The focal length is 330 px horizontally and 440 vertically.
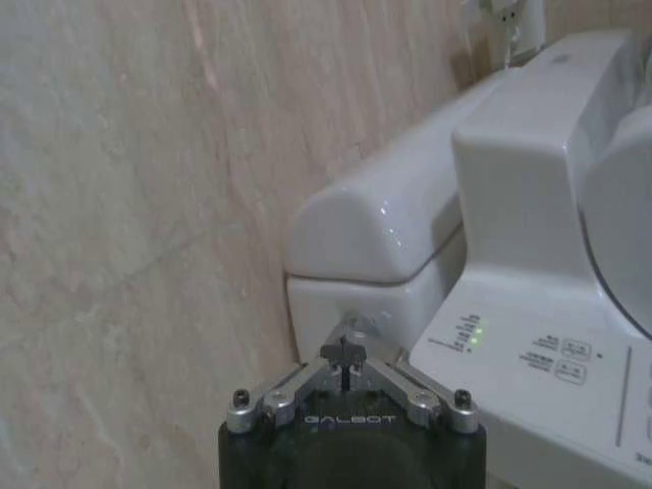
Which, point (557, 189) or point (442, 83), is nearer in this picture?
point (557, 189)

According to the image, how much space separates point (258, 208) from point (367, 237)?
160 millimetres

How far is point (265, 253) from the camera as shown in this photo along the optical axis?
40.8 cm

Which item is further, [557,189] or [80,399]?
[80,399]

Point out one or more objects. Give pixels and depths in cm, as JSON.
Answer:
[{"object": "tank", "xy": [377, 225], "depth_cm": 30.3}]

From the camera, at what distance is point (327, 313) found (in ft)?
1.17

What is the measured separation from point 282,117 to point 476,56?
632 mm

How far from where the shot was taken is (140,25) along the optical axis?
1.130 ft

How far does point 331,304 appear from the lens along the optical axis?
0.35 metres

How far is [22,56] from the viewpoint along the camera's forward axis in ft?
0.92

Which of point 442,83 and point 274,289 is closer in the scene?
point 274,289

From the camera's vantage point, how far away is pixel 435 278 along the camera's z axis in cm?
30.9

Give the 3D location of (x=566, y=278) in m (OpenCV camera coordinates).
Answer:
(0.174, 0.015, 0.238)

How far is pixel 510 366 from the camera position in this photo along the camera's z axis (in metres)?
0.22

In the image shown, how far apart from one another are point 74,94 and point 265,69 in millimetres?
215

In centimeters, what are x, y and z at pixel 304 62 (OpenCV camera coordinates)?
(-3.3, -20.6, 48.6)

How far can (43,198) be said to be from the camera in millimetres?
279

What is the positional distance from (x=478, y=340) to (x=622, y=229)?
104mm
